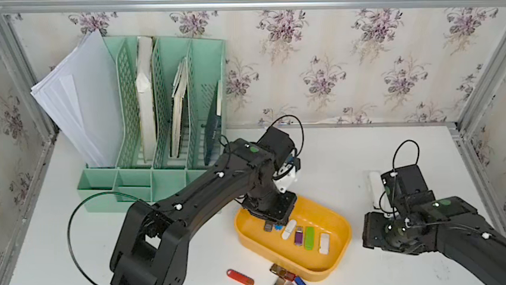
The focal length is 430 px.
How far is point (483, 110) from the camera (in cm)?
120.4
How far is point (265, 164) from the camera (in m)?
0.728
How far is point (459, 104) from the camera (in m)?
1.236
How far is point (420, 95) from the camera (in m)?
1.214
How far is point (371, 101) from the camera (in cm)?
122.6
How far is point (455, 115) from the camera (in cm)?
126.7
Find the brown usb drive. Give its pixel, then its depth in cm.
(279, 270), 94.5 cm
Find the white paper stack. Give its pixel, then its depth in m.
(80, 93), 0.965 m
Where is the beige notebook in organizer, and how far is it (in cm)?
(180, 83), 102.7 cm
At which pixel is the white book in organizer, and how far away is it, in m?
(148, 130), 1.044 m
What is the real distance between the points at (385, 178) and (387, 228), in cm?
10.2
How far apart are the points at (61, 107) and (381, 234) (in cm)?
70.8
